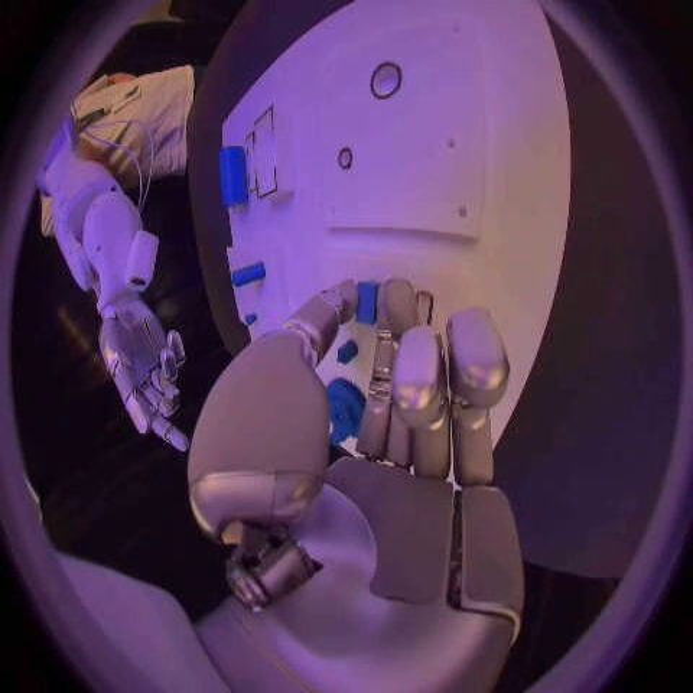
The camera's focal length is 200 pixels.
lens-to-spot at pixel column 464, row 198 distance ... 8 cm
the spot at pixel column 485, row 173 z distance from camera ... 7 cm
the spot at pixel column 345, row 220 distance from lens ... 13 cm
